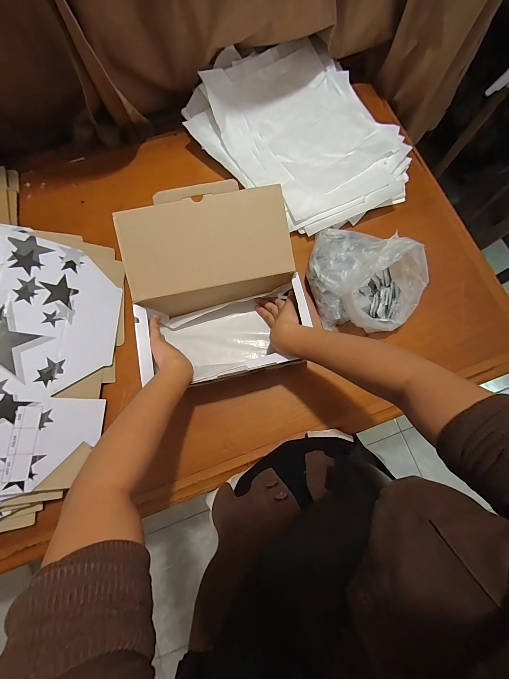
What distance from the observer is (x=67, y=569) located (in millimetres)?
180

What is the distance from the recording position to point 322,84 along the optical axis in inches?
25.71

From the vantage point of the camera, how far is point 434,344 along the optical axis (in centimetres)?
59.5

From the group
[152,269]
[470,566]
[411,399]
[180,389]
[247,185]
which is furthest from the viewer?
[247,185]

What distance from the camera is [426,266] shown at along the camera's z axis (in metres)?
0.487

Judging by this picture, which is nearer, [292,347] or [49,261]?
[292,347]

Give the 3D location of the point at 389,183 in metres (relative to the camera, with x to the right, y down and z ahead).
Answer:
(0.279, -0.322, 0.580)

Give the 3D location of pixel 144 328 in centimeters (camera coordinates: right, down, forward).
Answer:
(-18.3, -1.9, 46.4)

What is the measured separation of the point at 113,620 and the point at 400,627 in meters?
0.163

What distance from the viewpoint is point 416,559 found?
170 mm

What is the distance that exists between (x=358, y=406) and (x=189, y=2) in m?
0.765

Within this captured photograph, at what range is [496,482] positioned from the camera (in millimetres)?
204

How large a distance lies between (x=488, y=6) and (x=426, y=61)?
123 mm

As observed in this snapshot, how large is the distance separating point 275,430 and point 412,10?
851 millimetres

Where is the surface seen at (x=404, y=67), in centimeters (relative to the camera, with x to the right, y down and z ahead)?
(33.7, -60.9, 62.8)

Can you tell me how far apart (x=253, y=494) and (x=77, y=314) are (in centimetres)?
44.0

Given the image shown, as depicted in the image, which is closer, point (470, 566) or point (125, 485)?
point (470, 566)

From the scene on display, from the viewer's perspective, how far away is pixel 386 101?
0.697 m

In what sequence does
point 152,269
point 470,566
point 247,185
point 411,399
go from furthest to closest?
1. point 247,185
2. point 152,269
3. point 411,399
4. point 470,566

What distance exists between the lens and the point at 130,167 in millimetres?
652

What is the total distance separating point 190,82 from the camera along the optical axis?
60.6cm

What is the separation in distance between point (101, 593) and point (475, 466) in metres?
0.278

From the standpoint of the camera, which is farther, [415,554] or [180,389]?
[180,389]
